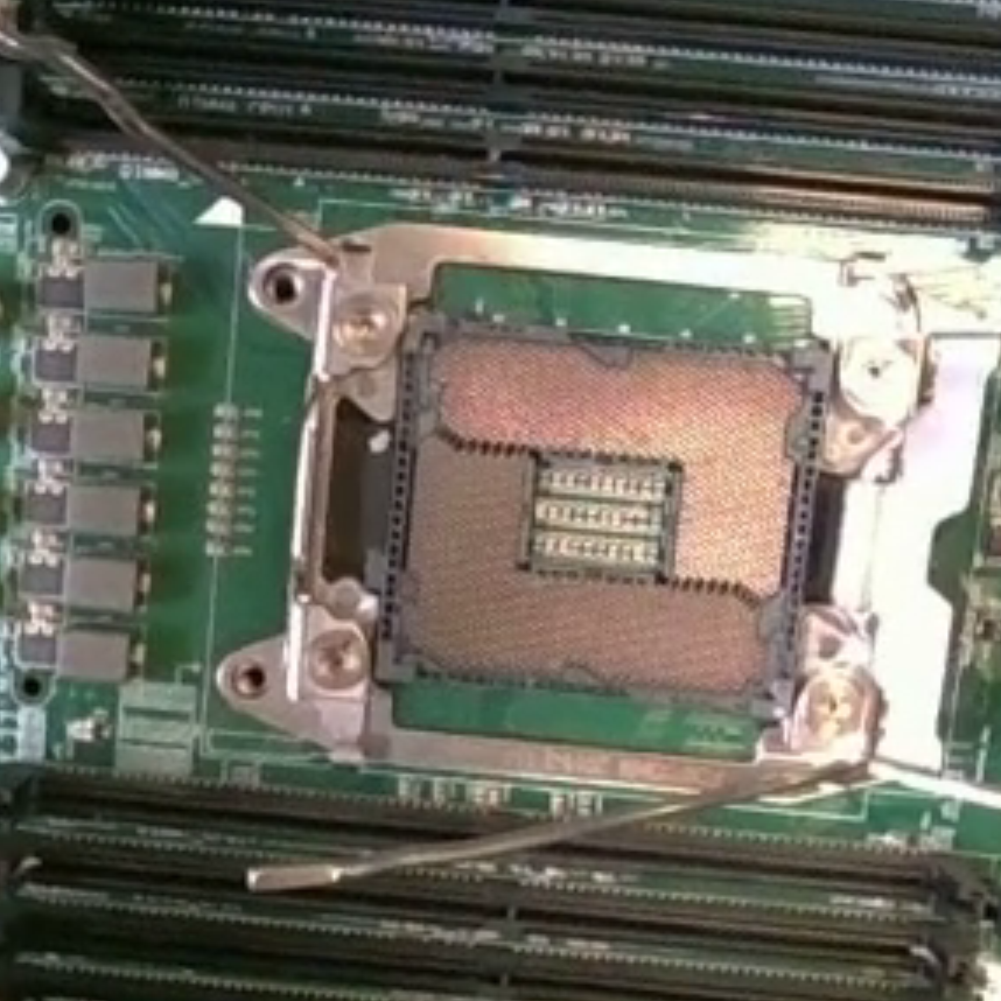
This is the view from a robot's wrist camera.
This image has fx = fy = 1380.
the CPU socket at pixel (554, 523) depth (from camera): 196 millimeters
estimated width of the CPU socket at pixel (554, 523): 86 millimeters
